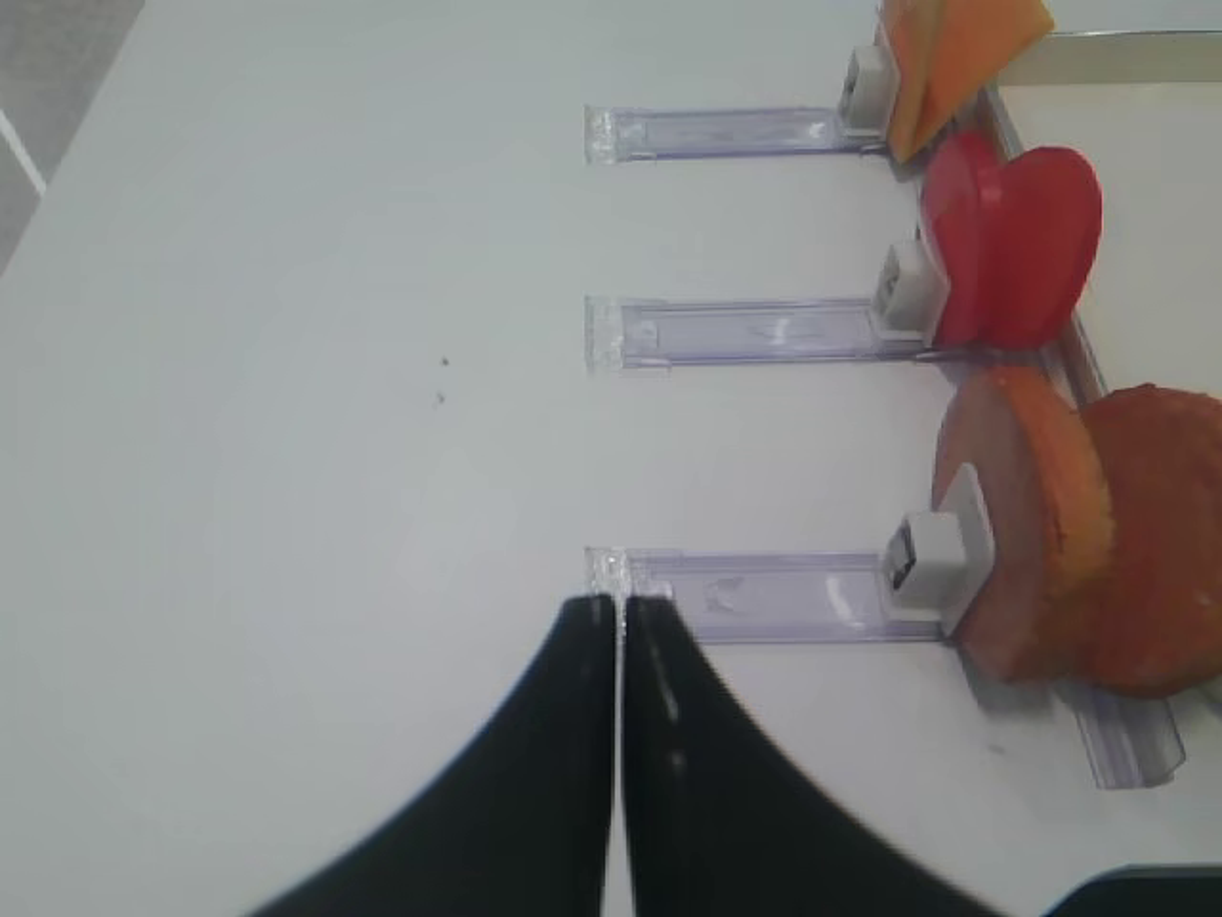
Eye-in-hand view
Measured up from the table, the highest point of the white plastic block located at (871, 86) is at 3.9 centimeters.
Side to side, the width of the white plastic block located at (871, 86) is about 2.6 centimeters.
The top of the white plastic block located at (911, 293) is 4.4 centimeters above the table.
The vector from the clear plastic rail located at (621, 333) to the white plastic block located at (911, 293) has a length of 12.4 centimeters.
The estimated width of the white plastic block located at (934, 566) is 3.2 centimeters.
